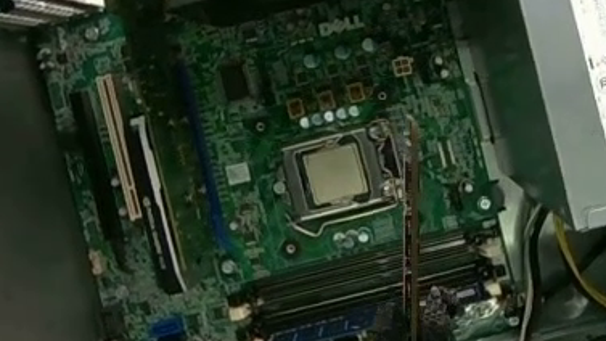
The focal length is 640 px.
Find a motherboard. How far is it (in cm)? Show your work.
Position in the image: (235, 153)
Endpoints: (79, 214), (481, 130)
Span in pixels = √((481 − 79)² + (214 − 130)²) = 411 px
Physical span ≈ 24.5 cm
Depth = focal length × physical span / span in pixels = 640 × 24.5 / 411 = 38.2 cm
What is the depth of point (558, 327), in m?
0.39
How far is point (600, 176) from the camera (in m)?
0.24
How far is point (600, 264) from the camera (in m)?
0.39
